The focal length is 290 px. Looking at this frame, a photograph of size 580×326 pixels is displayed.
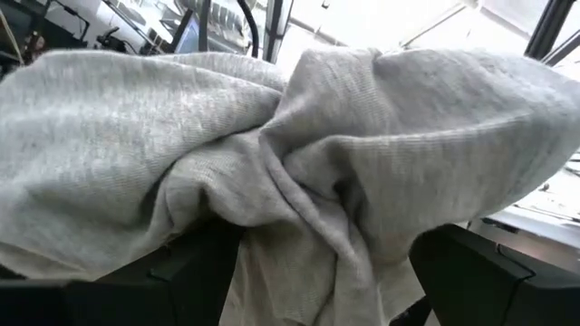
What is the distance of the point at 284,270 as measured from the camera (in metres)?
0.089

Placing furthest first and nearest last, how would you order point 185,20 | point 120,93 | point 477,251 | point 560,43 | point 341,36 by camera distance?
point 341,36 > point 185,20 > point 560,43 > point 120,93 > point 477,251

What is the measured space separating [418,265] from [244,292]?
59 millimetres

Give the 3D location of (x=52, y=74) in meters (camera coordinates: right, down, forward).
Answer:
(-0.080, -0.031, 0.097)

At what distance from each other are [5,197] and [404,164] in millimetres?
114

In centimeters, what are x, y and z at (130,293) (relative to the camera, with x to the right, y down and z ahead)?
(-2.6, 2.1, 4.7)

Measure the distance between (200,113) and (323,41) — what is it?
4.001m

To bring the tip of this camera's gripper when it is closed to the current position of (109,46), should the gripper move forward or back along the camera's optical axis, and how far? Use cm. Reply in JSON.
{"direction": "forward", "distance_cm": 74.7}

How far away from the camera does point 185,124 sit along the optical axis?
85mm

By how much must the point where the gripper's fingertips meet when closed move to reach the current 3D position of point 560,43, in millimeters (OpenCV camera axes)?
(519, -260, 465)

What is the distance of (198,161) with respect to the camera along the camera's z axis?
0.082 metres

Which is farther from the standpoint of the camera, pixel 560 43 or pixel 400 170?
pixel 560 43

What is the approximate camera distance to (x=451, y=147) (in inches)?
2.78

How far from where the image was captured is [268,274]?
0.301ft

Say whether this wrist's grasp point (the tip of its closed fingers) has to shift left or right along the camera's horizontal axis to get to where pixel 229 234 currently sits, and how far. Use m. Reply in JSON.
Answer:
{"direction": "left", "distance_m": 0.030}

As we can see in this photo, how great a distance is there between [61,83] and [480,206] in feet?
0.442

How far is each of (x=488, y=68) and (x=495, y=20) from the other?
10.534 feet

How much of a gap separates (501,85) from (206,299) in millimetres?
93

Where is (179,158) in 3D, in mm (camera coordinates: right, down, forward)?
(-32, -2, 84)

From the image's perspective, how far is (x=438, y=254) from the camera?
0.084 metres

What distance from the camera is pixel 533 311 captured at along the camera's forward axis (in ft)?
0.179

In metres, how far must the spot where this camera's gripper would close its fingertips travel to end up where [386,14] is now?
3.511

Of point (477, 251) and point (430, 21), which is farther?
point (430, 21)

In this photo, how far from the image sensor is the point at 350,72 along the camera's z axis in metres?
0.079

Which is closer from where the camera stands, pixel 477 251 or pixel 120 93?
pixel 477 251

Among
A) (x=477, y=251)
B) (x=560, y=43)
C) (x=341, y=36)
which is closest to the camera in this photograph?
(x=477, y=251)

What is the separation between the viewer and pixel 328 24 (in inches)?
142.16
